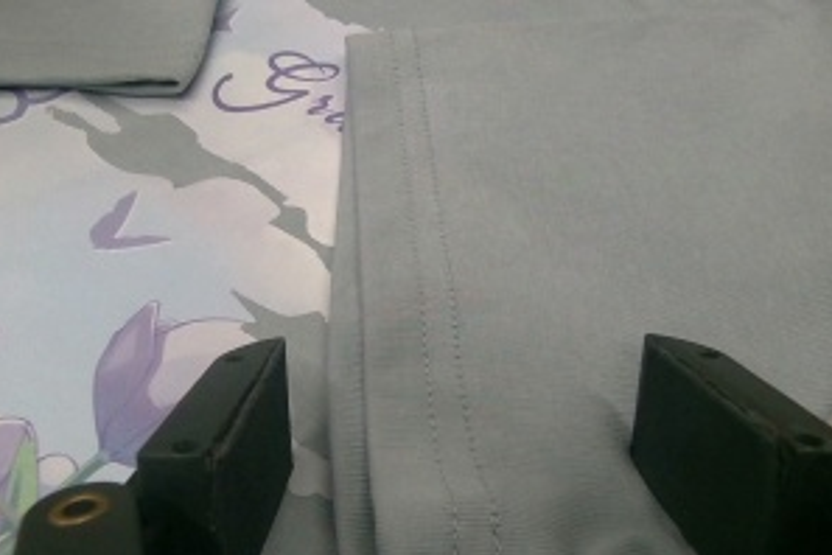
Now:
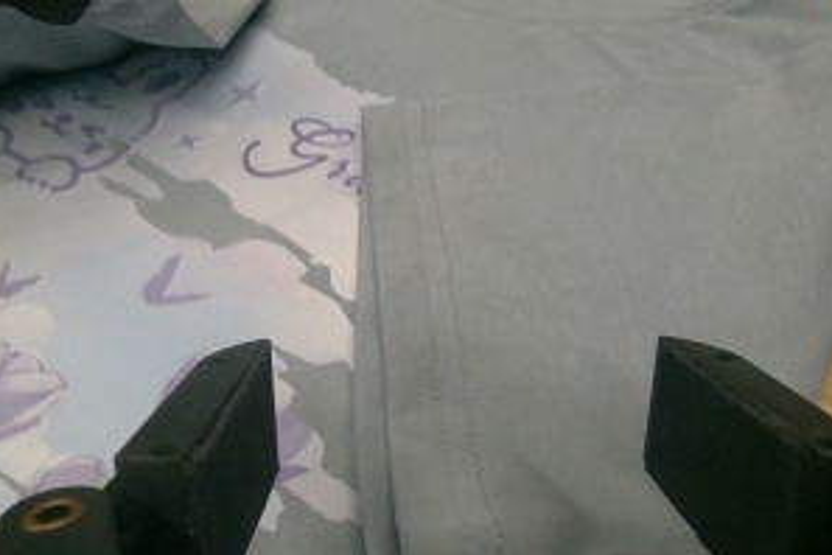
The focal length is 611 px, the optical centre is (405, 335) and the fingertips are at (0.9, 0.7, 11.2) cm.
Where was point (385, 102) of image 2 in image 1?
[373, 33]
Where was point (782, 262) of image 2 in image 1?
[824, 205]
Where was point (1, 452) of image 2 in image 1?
out of view
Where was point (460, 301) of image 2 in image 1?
[453, 247]
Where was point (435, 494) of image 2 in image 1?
[419, 464]
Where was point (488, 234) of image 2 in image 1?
[487, 173]
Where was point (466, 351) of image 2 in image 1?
[458, 303]
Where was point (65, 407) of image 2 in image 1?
out of view
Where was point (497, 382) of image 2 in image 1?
[493, 337]
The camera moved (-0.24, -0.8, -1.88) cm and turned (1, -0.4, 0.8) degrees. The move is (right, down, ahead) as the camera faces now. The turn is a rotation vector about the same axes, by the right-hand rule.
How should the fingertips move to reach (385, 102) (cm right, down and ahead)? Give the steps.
Same point in image 1: (373, 33)
Lens distortion: small
Without the rotation = (373, 33) rotated by (-1, 0.4, -0.8) degrees = (373, 47)
Disparity in y = 47 − 102 = -55 px
Pixels from centre = 47 − 335 = -288 px
Depth = (focal length × move down − pixels from centre × move ahead) / disparity = (611 × (-0.8) − (-288) × (-1.88)) / (-55) = (-488.8 − 541.44) / (-55) = -1030.24 / (-55) = 18.7 cm
Right of the camera = (x − centre x) × depth / focal length = (385 − 405) × 18.7 / 611 = -0.6 cm
Down from the camera = (y − centre y) × depth / focal length = (102 − 335) × 18.7 / 611 = -7.1 cm
Offset = (right, down, depth) − fingertips = (-0.6, -7.1, 18.7) − (0.9, 0.7, 11.2) = (-1.5, -7.8, 7.5) cm
Would closing now pinch that exact spot? no
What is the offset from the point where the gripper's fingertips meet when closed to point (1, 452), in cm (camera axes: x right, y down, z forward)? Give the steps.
Same point in image 1: out of view, so can't triangulate
Depth ≈ 12.9 cm
Right of the camera = (x − centre x) × depth / focal length = (1 − 405) × 12.9 / 611 = -8.5 cm
Down from the camera = (y − centre y) × depth / focal length = (452 − 335) × 12.9 / 611 = 2.5 cm
Offset = (right, down, depth) − fingertips = (-8.5, 2.5, 12.9) − (0.9, 0.7, 11.2) = (-9.4, 1.8, 1.7) cm
Would closing now pinch that exact spot? no
